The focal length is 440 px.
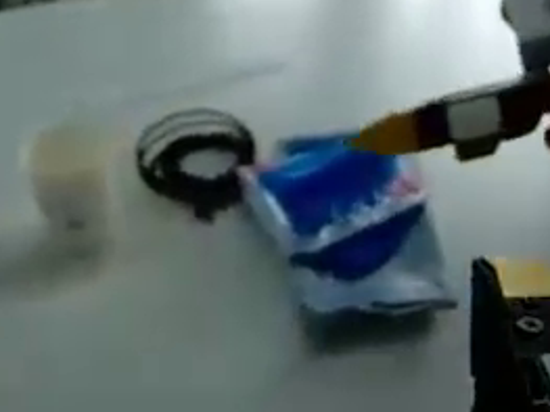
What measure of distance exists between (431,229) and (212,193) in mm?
182

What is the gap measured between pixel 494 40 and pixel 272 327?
73.4 cm

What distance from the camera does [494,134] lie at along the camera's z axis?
0.766 ft

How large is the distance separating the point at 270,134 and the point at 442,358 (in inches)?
11.49

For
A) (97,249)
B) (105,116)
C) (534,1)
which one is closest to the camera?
(534,1)

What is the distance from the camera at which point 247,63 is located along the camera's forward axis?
2.005 feet

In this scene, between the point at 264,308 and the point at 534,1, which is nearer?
the point at 534,1

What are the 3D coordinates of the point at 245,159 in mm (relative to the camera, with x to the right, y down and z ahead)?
(-26, -41, 397)

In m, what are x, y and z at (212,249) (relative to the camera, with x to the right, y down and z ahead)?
(-0.046, 0.034, 0.337)

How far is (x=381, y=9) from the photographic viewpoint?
2.849 ft

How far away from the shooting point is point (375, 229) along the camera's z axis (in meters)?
0.333

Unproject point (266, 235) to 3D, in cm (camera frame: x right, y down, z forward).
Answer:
(-0.6, 2.3, 35.2)

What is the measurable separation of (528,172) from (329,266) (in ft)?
0.858

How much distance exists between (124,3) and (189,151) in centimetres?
62.3

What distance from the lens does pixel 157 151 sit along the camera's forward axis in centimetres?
42.8

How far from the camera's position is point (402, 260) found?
0.326m

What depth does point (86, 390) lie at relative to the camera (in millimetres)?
235

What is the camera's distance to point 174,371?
0.837 ft

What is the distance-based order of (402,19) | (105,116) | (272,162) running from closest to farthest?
(272,162), (105,116), (402,19)

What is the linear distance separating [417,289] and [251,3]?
77.4 cm

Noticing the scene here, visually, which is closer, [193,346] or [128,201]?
[193,346]

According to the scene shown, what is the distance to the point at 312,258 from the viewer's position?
1.029 feet

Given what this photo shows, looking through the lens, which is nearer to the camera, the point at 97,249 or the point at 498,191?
the point at 97,249
